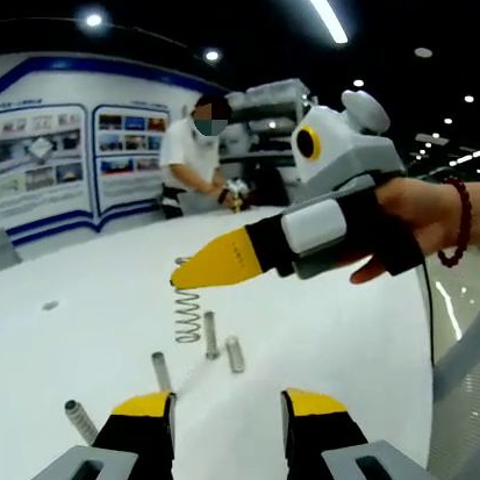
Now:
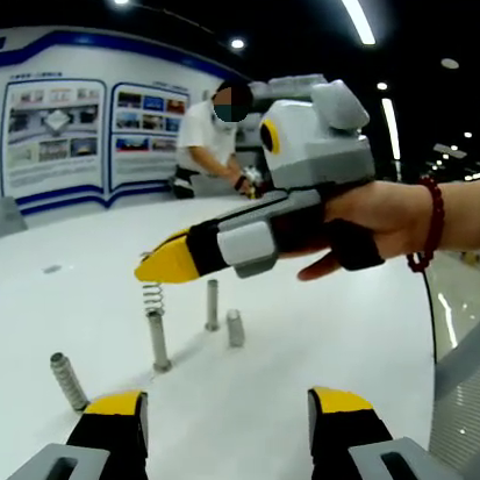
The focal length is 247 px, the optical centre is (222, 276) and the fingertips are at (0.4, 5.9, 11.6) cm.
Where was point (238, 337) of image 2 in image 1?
[239, 363]
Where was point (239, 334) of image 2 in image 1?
[239, 360]
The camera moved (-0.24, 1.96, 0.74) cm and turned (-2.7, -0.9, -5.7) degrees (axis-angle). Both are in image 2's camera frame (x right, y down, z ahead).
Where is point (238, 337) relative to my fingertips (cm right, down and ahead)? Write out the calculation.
Match in image 1: (239, 363)
Lens distortion: too large to triangulate
Estimated depth ≈ 25.0 cm
Right of the camera = (x − centre x) × depth ÷ focal length = (238 − 222) × 25.0 ÷ 247 = 1.6 cm
Down from the camera = (y − centre y) × depth ÷ focal length = (337 − 276) × 25.0 ÷ 247 = 6.2 cm
Offset = (right, down, depth) − fingertips = (1.6, 6.2, 25.0) − (0.4, 5.9, 11.6) = (1.2, 0.3, 13.4) cm
Would closing now pinch that exact spot? no
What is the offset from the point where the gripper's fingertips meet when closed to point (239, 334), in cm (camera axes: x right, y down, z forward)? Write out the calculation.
Match in image 1: (239, 360)
Lens distortion: too large to triangulate
Estimated depth ≈ 25.3 cm
Right of the camera ≈ 1.8 cm
Down from the camera ≈ 6.1 cm
Offset = (right, down, depth) − fingertips = (1.8, 6.1, 25.3) − (0.4, 5.9, 11.6) = (1.4, 0.2, 13.7) cm
Would closing now pinch that exact spot? no
